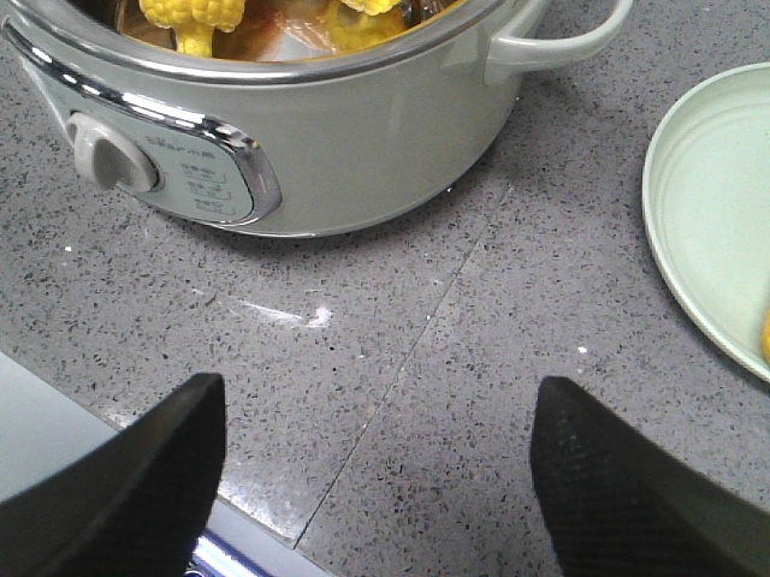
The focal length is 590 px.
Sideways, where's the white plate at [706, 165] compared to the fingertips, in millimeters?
184 mm right
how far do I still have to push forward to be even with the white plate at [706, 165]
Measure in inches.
9 in
